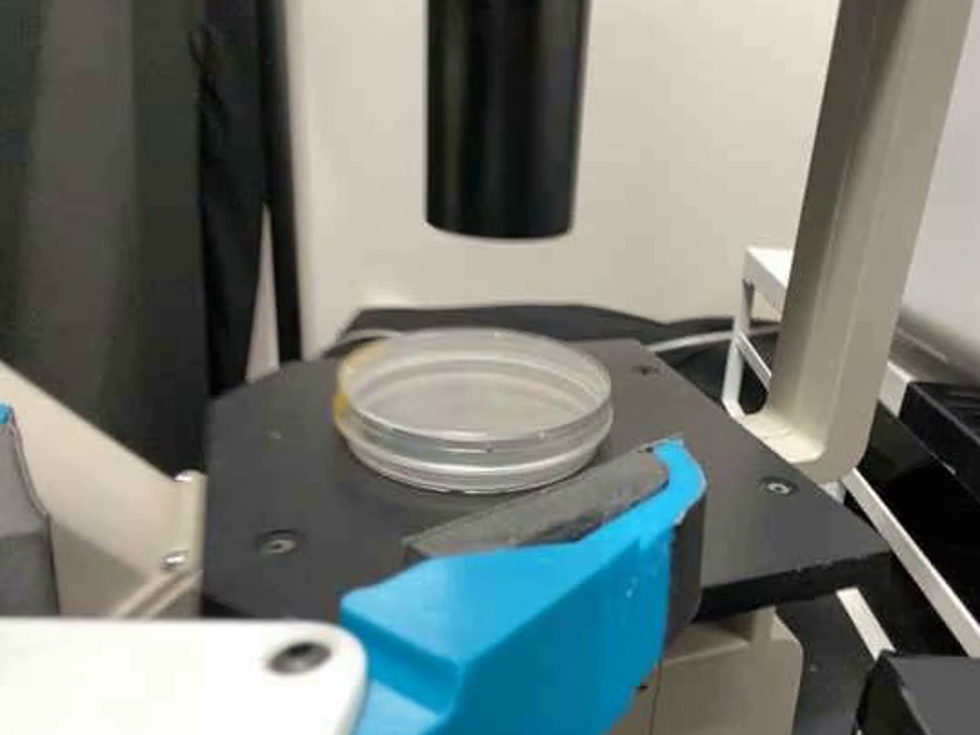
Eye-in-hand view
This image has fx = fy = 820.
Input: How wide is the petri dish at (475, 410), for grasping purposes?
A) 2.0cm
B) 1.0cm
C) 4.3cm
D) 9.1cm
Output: D) 9.1cm
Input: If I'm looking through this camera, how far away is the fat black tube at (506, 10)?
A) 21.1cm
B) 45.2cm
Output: A) 21.1cm
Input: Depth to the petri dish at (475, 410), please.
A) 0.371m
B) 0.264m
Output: B) 0.264m
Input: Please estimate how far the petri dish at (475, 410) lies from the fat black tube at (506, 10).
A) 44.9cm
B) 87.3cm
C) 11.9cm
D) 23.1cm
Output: C) 11.9cm
